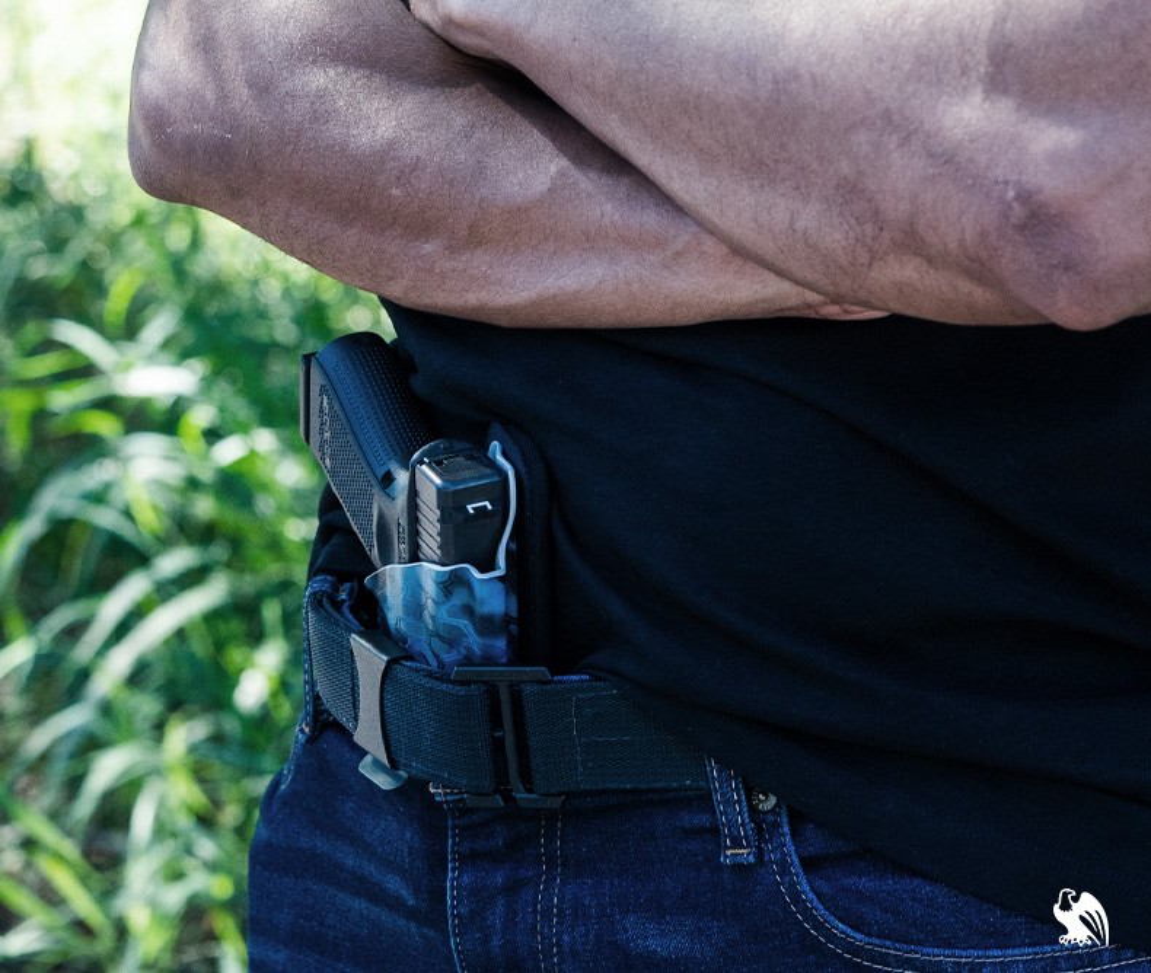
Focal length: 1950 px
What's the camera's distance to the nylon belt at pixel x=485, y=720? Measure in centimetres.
Looks like 65.6 centimetres.
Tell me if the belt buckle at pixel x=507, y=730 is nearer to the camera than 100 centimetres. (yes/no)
Yes
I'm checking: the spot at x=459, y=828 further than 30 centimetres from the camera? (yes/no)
Yes
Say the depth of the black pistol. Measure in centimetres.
That's 68.4 centimetres.
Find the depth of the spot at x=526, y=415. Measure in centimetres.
The camera is 64.9 centimetres from the spot at x=526, y=415.
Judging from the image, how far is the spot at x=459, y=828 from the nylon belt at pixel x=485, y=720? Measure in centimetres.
That's roughly 4.5 centimetres.
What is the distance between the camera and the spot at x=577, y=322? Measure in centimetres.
Looks like 63.1 centimetres.
